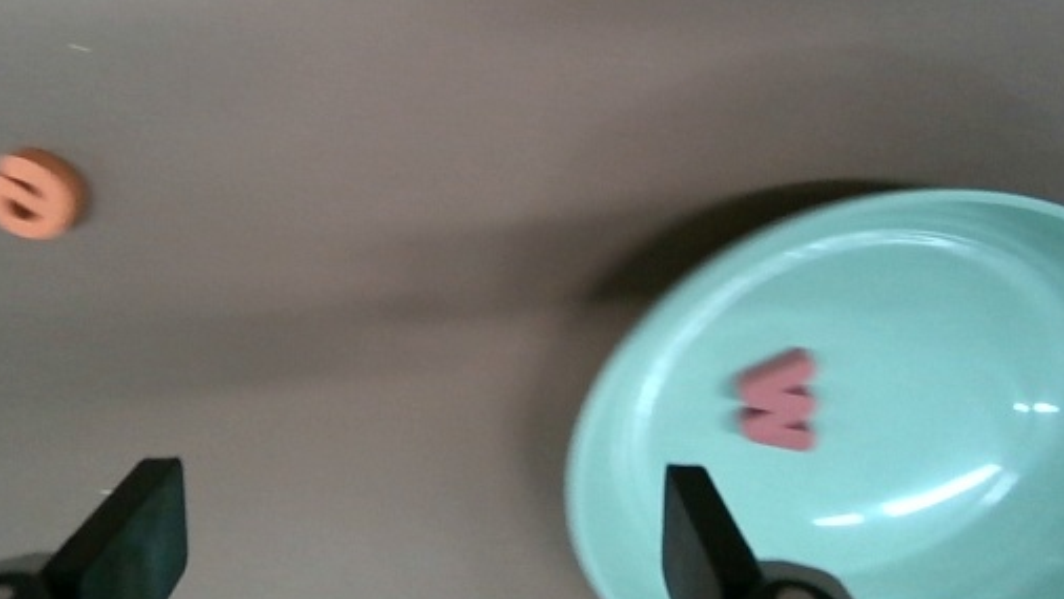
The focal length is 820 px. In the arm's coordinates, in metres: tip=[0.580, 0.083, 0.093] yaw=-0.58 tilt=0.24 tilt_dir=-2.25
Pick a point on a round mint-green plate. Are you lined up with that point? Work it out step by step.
Round mint-green plate: at (972, 324)
Where the gripper would land: (453, 269)
Gap right in the picture ≈ 0.163 m
Gap up in the picture ≈ -0.017 m
Picture right, in the arm's axes = (cos(yaw), sin(yaw)) = (cos(-0.58), sin(-0.58)) = (0.836, -0.548)
Picture up, in the arm's axes = (-sin(yaw), cos(yaw)) = (0.548, 0.836)
Move = gap right · picture right + gap up · picture up = 0.163 · (0.836, -0.548) + (-0.017) · (0.548, 0.836) = (0.127, -0.104) m
Target = tip + move = (0.580, 0.083) + (0.127, -0.104) = (0.707, -0.021) m
Length of the move = √(0.127² + (-0.104)²) = 0.164 m
Lined up (within 0.02 m)? 0.164 ≥ 0.02, so no
